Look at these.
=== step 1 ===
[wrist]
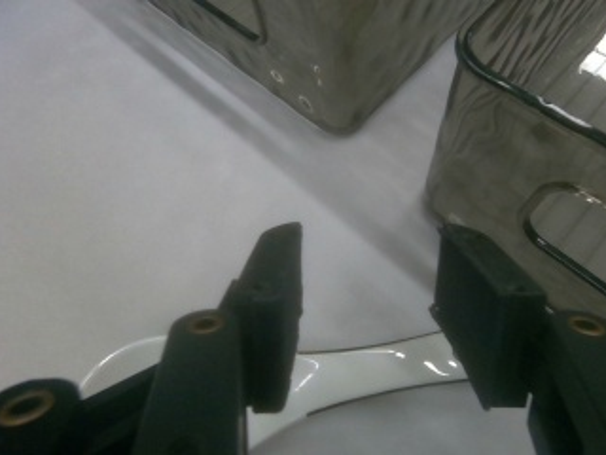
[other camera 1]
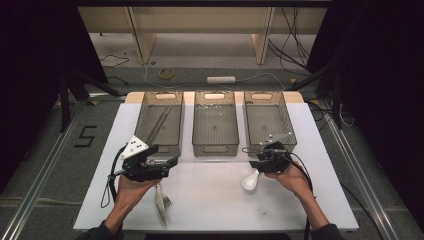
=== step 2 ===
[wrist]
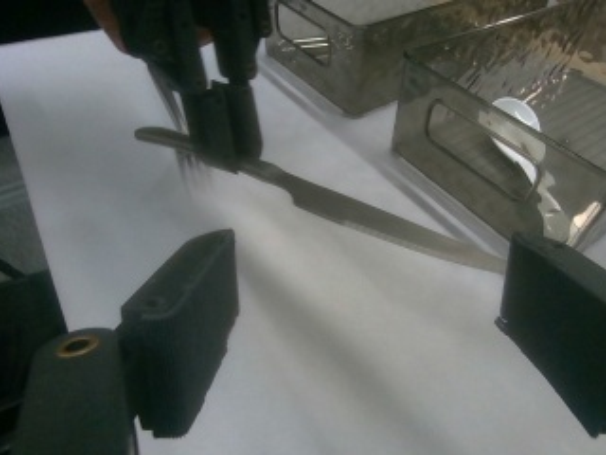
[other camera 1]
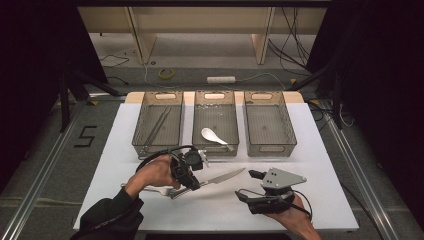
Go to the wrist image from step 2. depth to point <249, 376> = 7.9 inches
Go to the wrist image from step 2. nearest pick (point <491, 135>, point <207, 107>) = point <207, 107>
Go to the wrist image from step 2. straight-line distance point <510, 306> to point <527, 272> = 0.4 inches
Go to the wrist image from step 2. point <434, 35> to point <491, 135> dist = 6.0 inches
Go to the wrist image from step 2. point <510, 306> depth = 3.7 inches
